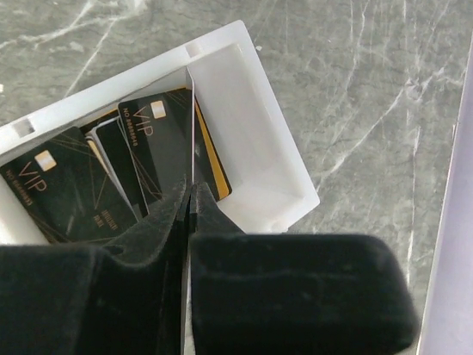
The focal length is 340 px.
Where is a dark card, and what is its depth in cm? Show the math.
Location: (58, 180)
Endpoints: (37, 147), (98, 241)
Apparent size = sqrt((98 - 37)^2 + (241 - 147)^2) = 112 px
Physical size: about 7.2 cm
Distance from the camera = focal length * physical size / apparent size = 340 * 7.2 / 112 = 21.9 cm
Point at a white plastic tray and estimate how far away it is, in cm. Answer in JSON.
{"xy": [273, 195], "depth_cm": 22.4}
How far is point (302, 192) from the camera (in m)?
0.20
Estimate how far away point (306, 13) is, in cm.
29.8
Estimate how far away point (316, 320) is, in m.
0.03
